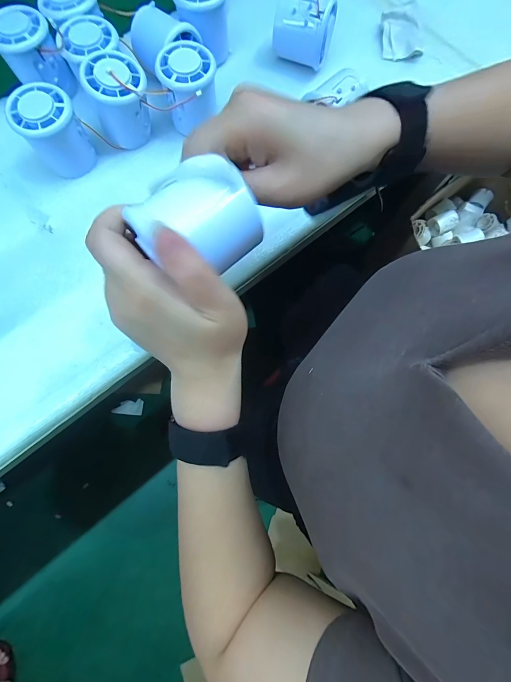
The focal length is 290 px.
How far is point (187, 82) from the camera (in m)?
0.268
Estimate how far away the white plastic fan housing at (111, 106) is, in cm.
28.6
